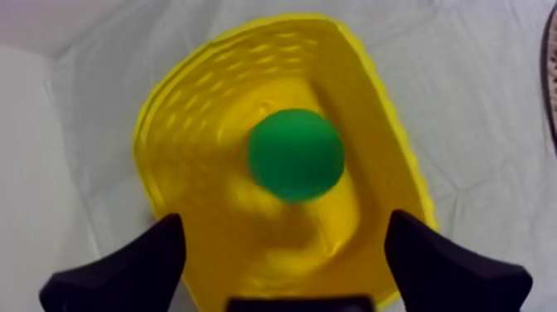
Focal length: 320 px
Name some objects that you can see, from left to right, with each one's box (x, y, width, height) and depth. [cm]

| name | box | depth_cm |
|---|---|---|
| yellow plastic basket | [133, 14, 304, 298] | 31.0 |
| green ball | [248, 109, 97, 93] | 26.5 |

